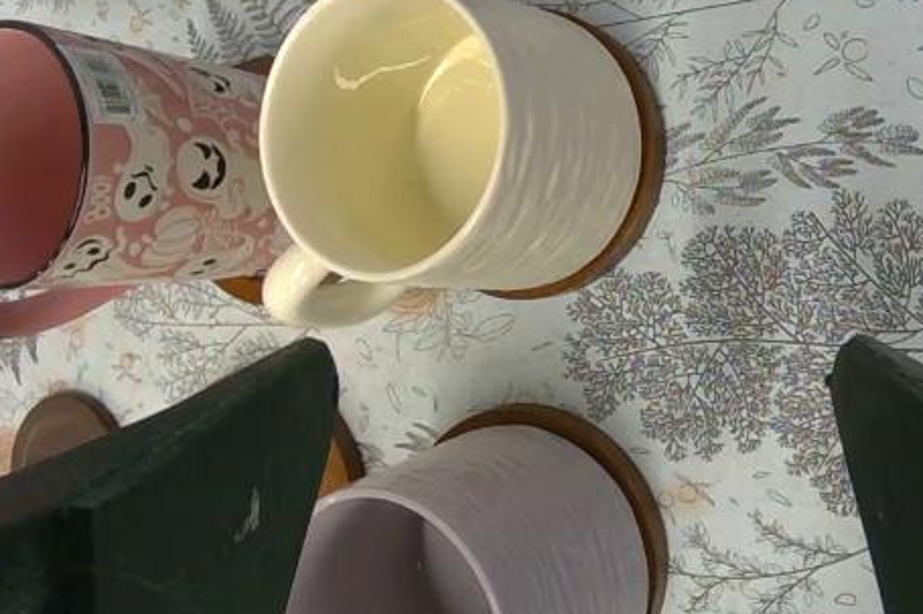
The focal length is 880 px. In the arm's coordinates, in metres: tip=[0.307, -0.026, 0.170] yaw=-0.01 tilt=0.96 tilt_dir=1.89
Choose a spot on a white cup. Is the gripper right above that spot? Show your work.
White cup: at (451, 116)
Spot straight below the gripper: (793, 306)
Gap right in the picture ≈ -0.121 m
Gap up in the picture ≈ 0.070 m
Picture right, in the arm's axes = (cos(yaw), sin(yaw)) = (cos(-0.01), sin(-0.01)) = (1.000, -0.010)
Picture up, in the arm's axes = (-sin(yaw), cos(yaw)) = (0.010, 1.000)
Move = gap right × picture right + gap up × picture up = -0.121 × (1.000, -0.010) + 0.070 × (0.010, 1.000) = (-0.120, 0.071) m
New position = tip + move = (0.307, -0.026) + (-0.120, 0.071) = (0.187, 0.045) m
Length of the move = √((-0.120)² + 0.071²) = 0.139 m
Lined up (within 0.02 m)? 0.139 ≥ 0.02, so no
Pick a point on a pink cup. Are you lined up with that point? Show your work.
Pink cup: at (94, 177)
Spot straight below the gripper: (793, 306)
Gap right in the picture ≈ -0.181 m
Gap up in the picture ≈ 0.041 m
Picture right, in the arm's axes = (cos(yaw), sin(yaw)) = (cos(-0.01), sin(-0.01)) = (1.000, -0.010)
Picture up, in the arm's axes = (-sin(yaw), cos(yaw)) = (0.010, 1.000)
Move = gap right × picture right + gap up × picture up = -0.181 × (1.000, -0.010) + 0.041 × (0.010, 1.000) = (-0.181, 0.043) m
New position = tip + move = (0.307, -0.026) + (-0.181, 0.043) = (0.126, 0.017) m
Length of the move = √((-0.181)² + 0.043²) = 0.186 m
Lined up (within 0.02 m)? 0.186 ≥ 0.02, so no
